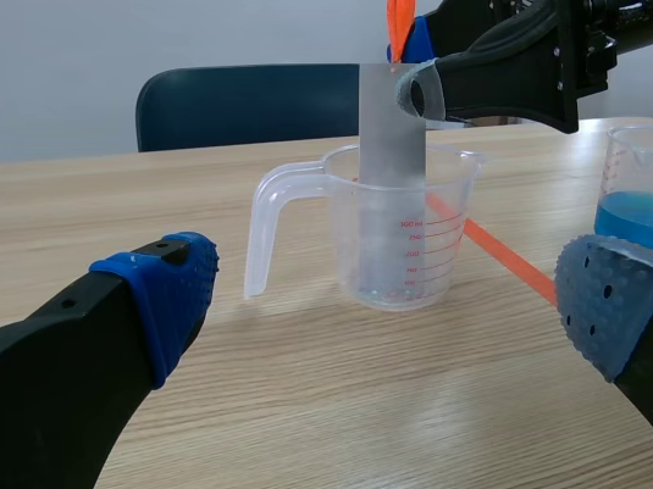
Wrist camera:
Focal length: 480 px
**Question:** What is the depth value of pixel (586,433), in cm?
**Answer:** 21 cm

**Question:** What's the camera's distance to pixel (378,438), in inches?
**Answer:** 8 in

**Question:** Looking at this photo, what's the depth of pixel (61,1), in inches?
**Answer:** 37 in

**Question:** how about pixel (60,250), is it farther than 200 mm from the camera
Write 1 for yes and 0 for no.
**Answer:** 1

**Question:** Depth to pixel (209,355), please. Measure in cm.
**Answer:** 26 cm

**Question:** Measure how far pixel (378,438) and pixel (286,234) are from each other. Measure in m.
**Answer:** 0.22 m

